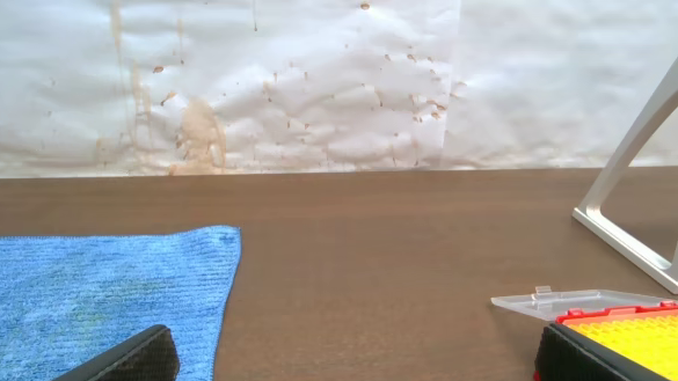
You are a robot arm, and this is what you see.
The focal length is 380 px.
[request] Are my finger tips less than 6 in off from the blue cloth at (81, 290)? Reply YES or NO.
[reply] NO
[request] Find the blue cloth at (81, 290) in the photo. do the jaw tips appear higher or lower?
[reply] lower
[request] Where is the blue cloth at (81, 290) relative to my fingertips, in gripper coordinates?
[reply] left by 10.3 in, down by 5.9 in and forward by 7.5 in
